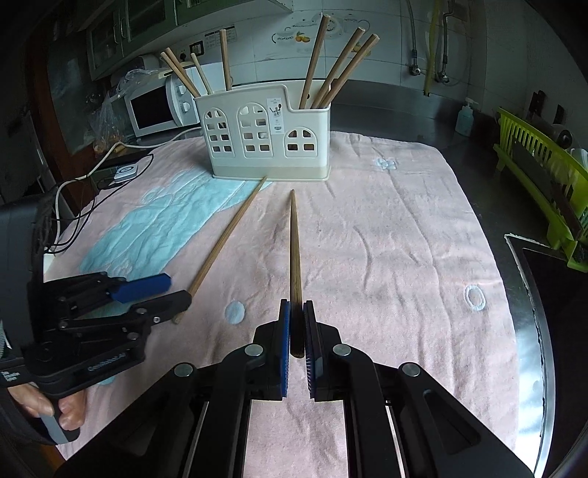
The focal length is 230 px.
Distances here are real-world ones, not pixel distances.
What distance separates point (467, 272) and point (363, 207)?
14.8 cm

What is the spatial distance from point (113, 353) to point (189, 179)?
1.146 feet

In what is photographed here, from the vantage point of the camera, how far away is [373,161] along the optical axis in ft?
1.185

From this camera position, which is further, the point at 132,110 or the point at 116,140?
the point at 116,140

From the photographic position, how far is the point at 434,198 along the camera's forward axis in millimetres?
279

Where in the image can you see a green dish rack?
[544, 175]

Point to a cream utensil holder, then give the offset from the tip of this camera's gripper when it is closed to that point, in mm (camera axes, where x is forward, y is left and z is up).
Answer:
(268, 136), offset (149, 34, 191)

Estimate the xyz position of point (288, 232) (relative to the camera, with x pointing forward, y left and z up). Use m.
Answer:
(0.245, 0.005, 0.020)

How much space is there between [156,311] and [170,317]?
1.7 cm

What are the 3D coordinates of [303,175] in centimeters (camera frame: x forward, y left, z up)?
(31.5, -1.4, 10.8)

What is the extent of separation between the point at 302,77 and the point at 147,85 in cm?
68.5

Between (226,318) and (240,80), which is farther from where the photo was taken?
(240,80)

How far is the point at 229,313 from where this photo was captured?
0.606 ft

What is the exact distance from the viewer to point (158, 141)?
2.274ft

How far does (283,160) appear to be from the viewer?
30.3cm

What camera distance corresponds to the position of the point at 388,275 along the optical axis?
19.7cm

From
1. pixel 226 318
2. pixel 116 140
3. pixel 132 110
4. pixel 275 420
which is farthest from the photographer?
pixel 116 140

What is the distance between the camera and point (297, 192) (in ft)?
0.980

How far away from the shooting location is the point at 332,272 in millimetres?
205
